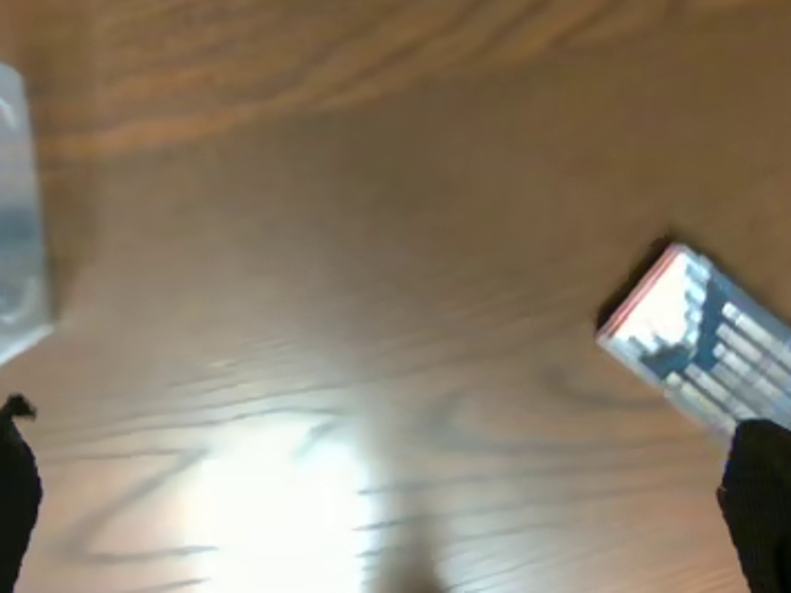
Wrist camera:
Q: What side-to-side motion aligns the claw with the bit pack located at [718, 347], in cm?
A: 19.9 to the right
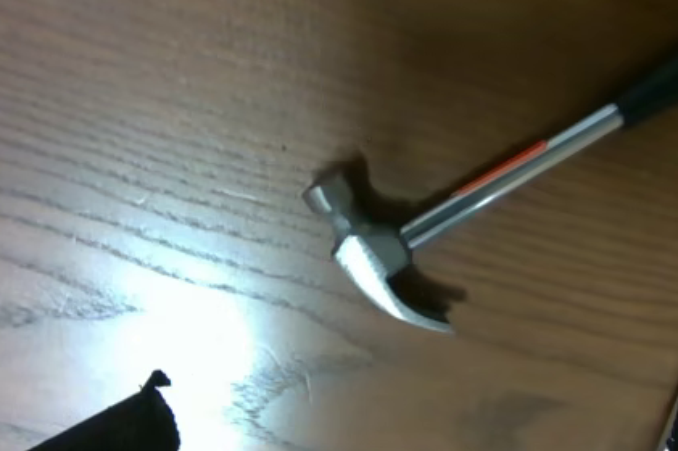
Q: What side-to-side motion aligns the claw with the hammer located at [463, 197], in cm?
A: 1.4 to the right
